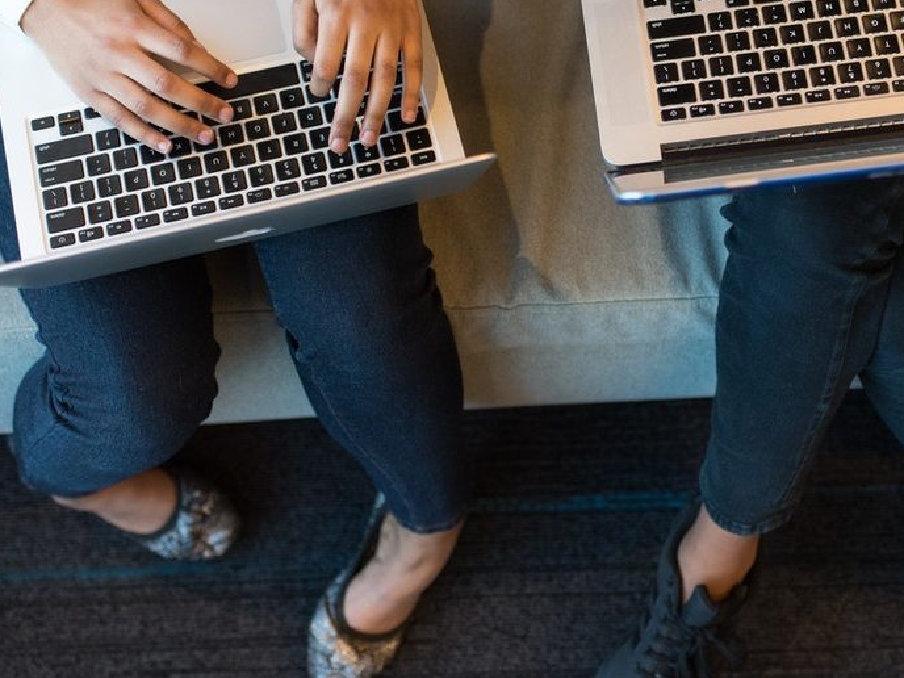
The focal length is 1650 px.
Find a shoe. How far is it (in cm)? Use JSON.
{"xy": [661, 672], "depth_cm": 136.2}
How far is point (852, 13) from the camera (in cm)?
113.8
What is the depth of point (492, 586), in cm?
148.1
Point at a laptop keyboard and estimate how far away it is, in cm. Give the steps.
Pixel: (218, 171)
Edge pixels: (41, 187), (423, 124)
Apparent span = √((423 − 41)² + (187 − 124)²) = 387 px
Real span ≈ 26.6 cm
Depth = focal length × real span / apparent span = 1650 × 26.6 / 387 = 113.4 cm
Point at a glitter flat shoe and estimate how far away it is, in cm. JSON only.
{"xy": [344, 641], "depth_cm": 142.6}
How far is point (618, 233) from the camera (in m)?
1.286
